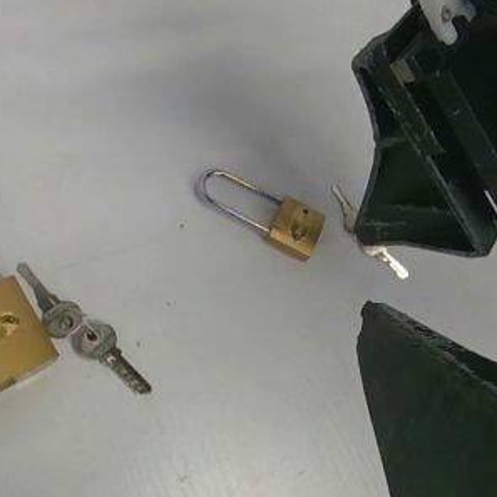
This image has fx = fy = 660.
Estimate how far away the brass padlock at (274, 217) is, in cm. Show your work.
Real size ~ 7.4 cm
Edges: (199, 180), (319, 240)
Size in pixels = sqrt((319 - 199)**2 + (240 - 180)**2) = 134 px
Distance from the camera = focal length * real size / size in pixels = 660 * 7.4 / 134 = 36.4 cm
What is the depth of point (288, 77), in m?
0.421
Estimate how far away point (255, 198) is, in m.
0.376
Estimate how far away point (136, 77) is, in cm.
39.3
